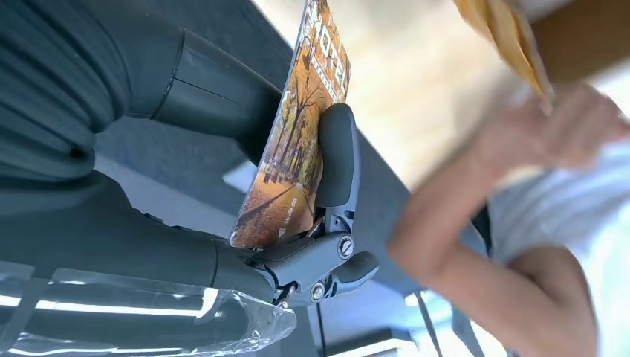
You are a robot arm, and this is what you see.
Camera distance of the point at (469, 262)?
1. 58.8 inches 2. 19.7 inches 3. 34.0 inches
2.

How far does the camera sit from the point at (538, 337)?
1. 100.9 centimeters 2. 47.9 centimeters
2.

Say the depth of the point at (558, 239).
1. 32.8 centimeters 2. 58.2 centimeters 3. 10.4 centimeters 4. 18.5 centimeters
2.

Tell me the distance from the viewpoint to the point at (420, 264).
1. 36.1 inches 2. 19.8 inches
2.

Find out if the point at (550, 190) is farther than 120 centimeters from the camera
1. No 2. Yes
1.

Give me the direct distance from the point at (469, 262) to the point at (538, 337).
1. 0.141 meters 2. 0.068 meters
1.

